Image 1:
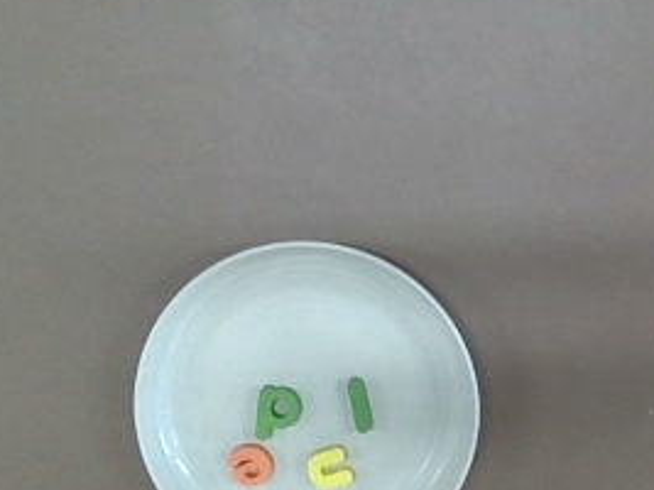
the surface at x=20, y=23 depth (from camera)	567 mm
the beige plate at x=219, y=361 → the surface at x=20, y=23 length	228 mm
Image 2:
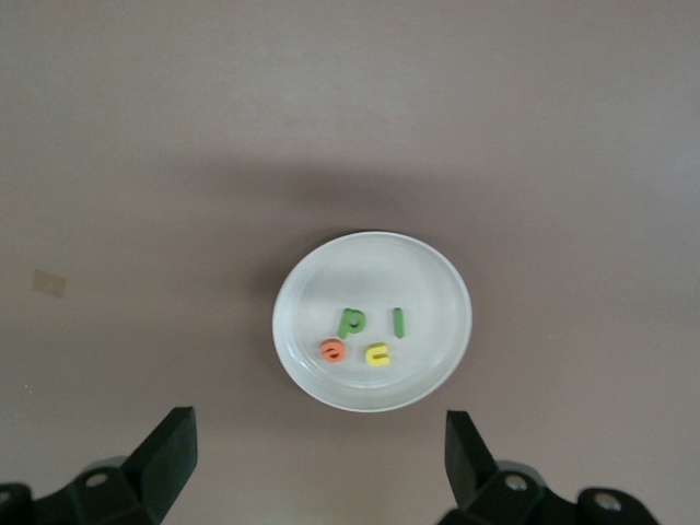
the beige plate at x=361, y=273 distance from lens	430 mm
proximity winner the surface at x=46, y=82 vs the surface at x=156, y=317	the surface at x=46, y=82
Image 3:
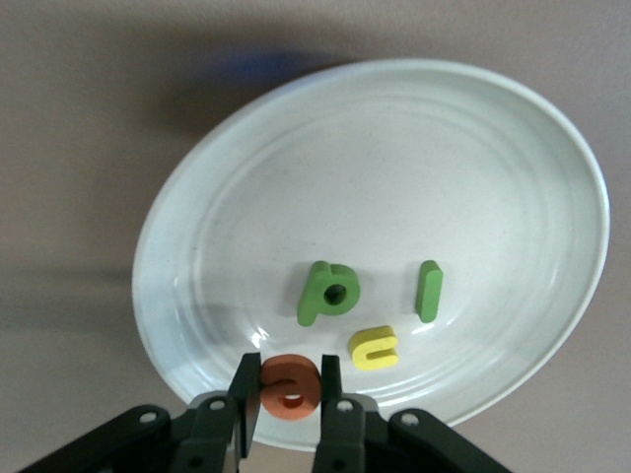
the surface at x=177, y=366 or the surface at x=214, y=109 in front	the surface at x=214, y=109
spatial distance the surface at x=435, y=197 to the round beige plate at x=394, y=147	30 mm
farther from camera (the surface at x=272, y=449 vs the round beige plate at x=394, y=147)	the surface at x=272, y=449
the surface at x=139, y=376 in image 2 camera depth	457 mm
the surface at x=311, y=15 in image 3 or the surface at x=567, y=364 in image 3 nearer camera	the surface at x=311, y=15 in image 3
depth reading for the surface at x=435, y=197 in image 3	164 mm
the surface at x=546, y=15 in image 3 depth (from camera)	138 mm
